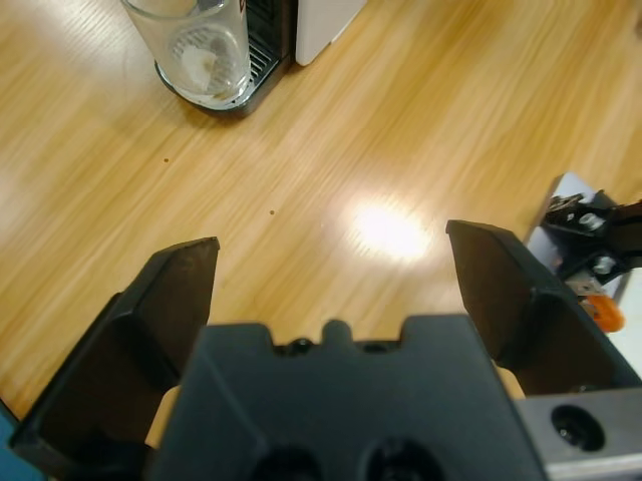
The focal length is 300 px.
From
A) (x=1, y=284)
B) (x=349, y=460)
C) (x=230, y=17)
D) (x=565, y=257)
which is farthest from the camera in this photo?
(x=565, y=257)

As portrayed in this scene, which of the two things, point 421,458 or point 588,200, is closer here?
point 421,458

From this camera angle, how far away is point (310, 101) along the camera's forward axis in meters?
0.277

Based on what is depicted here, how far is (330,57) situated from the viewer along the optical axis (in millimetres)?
284

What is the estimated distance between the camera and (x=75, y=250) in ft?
0.763

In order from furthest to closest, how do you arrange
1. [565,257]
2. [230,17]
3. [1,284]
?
[565,257]
[1,284]
[230,17]

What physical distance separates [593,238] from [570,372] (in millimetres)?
273

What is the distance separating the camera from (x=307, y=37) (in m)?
0.238

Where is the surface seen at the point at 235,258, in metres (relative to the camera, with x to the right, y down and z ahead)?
(-0.078, -0.002, 0.252)

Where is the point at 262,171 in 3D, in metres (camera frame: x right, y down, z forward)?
(-0.058, -0.078, 0.263)

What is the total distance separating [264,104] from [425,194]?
0.171m

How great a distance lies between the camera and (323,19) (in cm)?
24.2

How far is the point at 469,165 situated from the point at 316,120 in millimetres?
157

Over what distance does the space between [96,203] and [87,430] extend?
0.781 ft

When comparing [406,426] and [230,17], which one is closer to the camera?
[406,426]

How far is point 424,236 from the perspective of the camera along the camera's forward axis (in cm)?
28.1

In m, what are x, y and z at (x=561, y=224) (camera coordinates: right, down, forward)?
(0.220, -0.033, 0.279)

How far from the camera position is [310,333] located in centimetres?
25.5

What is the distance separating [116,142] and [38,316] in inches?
5.89

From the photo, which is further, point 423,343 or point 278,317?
point 278,317

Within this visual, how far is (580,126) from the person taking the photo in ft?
1.057

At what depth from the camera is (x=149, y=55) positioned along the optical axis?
0.257 m

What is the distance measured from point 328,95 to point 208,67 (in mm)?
118
